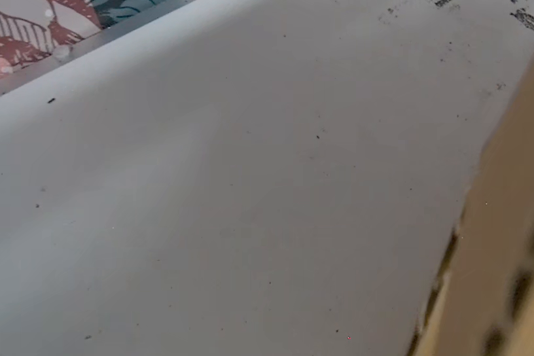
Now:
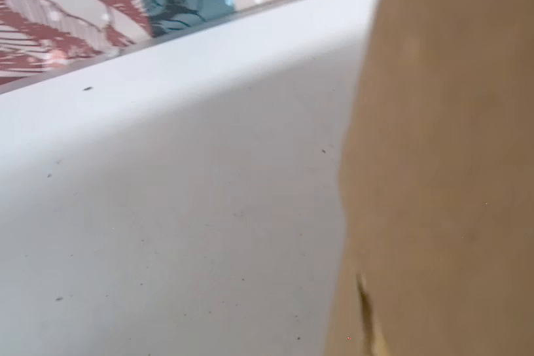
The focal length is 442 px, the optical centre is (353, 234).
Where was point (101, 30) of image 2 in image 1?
[46, 28]
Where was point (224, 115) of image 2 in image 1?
[208, 110]
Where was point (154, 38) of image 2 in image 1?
[104, 29]
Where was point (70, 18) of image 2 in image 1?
[9, 20]
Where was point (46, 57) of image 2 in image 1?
out of view
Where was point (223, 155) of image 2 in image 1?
[217, 154]
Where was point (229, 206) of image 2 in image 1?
[237, 208]
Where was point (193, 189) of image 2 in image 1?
[196, 196]
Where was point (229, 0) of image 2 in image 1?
out of view
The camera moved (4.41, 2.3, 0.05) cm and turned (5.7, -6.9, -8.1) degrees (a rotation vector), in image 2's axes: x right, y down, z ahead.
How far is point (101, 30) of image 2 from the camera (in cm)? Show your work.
Match in image 1: (46, 28)
Lens distortion: small, but non-square pixels can throw off triangulation
Estimated depth ≈ 38.9 cm
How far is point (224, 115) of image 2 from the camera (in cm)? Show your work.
Match in image 1: (208, 110)
Lens distortion: small, but non-square pixels can throw off triangulation
Estimated depth ≈ 34.7 cm
